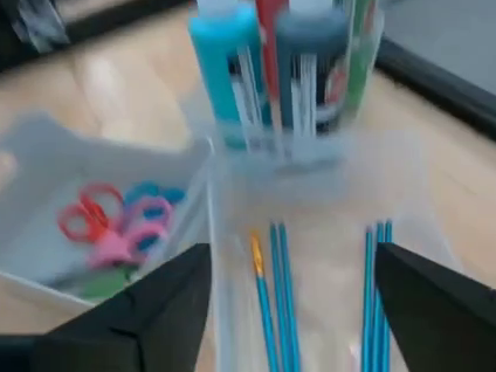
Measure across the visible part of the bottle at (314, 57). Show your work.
Actual span ≈ 4.4 cm
Edge pixels: (279, 57), (345, 57)
Apparent span = 345 - 279 = 66 px
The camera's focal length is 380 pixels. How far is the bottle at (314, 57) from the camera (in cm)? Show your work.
Distance = focal length · actual span / apparent span = 380 · 4.4 / 66 = 25.3 cm
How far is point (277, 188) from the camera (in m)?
0.336
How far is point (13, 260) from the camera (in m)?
0.323
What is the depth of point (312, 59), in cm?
24.2
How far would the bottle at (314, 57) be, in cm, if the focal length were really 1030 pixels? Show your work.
Distance = focal length · actual span / apparent span = 1030 · 4.4 / 66 = 68.7 cm
